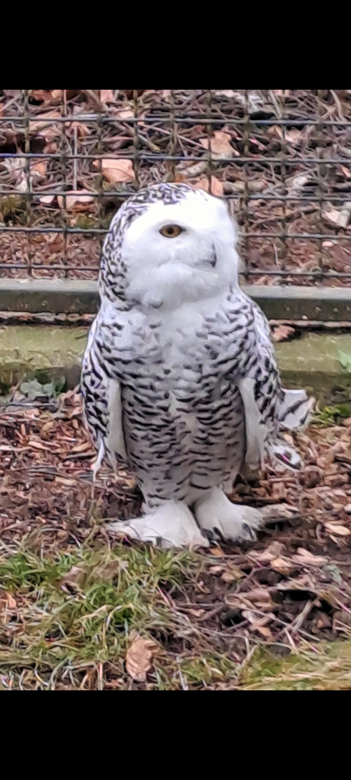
1. Is the camera more than 10 feet away from the dry leaf at (139, 657)? (Y/N)
N
2. How far is the snowy owl at (184, 370) from me, looking through this camera? Use feet. Number only.
6.2
3. How far away from the viewer does pixel (229, 548) sit? Use feet. Number only.
6.9
4. how far is the snowy owl at (184, 370) from the dry leaf at (139, 657) in real life
Use feet. Number only.
1.3
5. Give me the direct distance from pixel (296, 636) to pixel (35, 543). Use feet. Number only.
1.4
6. Pixel (35, 543) — depth? Use feet. Number only.
6.9
7. Checking: how far is pixel (296, 636) from my camera right now? Use feet. Number only.
6.3
8. From this vantage point, how far off is pixel (172, 614)? Use feet. Number only.
6.4
